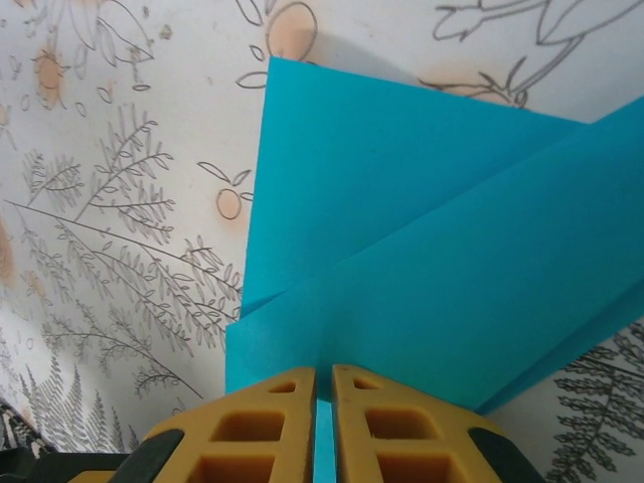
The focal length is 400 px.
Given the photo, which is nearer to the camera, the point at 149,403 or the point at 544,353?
the point at 544,353

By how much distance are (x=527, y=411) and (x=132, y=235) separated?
120 mm

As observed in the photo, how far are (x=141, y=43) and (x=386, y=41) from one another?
71 millimetres

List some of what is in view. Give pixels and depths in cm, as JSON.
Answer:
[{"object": "paper", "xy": [433, 272], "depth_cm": 7.2}]

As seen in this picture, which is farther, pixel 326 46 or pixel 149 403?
pixel 149 403

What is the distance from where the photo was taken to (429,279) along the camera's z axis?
0.072 m

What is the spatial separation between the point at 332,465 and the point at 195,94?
0.097m

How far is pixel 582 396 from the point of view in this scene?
0.065 meters

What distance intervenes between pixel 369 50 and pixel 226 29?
0.036m

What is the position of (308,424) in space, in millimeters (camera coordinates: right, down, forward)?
(-2, 31, 67)

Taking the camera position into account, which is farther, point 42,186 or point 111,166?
point 42,186

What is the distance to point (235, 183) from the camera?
9.7cm

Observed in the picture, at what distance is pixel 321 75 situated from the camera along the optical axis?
7.6cm

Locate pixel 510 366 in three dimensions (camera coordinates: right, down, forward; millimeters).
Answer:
(32, 22, 68)

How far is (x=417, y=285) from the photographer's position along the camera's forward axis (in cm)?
7.4

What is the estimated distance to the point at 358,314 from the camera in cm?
8.3

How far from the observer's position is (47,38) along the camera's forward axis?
0.129 meters

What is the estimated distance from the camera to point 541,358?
66mm
